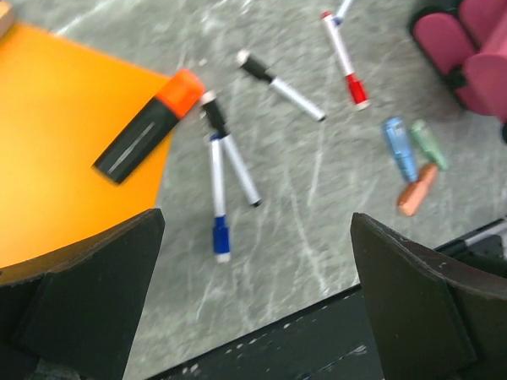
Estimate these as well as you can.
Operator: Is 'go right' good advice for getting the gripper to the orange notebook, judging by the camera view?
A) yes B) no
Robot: B) no
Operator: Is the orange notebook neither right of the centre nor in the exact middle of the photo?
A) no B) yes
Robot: B) yes
